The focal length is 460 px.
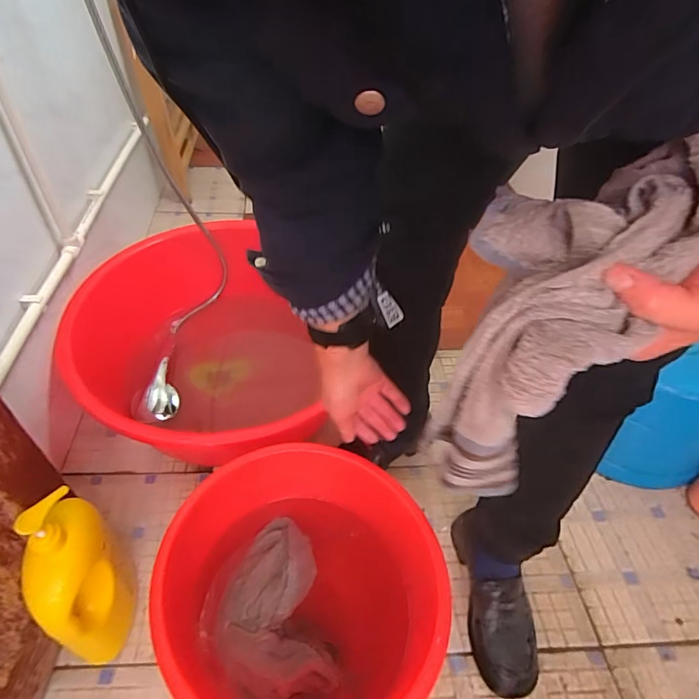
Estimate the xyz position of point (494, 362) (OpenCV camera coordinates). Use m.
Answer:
(0.096, 0.007, 0.329)

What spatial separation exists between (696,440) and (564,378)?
26.83 inches

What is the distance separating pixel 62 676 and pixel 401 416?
0.584 m

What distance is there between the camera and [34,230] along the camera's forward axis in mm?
742

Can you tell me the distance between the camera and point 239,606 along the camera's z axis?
56.0cm

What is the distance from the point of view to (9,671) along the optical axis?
53.1 centimetres

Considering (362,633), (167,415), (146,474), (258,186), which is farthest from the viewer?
(167,415)

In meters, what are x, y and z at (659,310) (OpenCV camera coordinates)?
(0.174, -0.024, 0.285)

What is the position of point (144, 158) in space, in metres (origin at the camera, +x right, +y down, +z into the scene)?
(-0.636, -0.590, 1.345)

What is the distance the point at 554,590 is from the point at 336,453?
0.450m

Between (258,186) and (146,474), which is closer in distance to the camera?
(258,186)

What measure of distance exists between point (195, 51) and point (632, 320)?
0.287 meters

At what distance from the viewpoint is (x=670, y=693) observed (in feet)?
2.266

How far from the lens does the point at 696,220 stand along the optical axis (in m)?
0.287

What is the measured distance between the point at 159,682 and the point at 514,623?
1.632ft

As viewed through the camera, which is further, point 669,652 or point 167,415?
point 167,415

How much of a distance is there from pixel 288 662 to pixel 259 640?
43 mm

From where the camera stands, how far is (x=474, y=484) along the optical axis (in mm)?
369

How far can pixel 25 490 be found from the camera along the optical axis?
528 mm

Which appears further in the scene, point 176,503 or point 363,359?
point 176,503

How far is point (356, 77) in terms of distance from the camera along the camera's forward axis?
22.0cm

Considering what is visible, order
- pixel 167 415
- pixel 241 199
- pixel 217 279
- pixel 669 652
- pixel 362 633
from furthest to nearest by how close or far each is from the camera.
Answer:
pixel 241 199, pixel 217 279, pixel 167 415, pixel 669 652, pixel 362 633

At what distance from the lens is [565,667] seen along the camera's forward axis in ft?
2.293
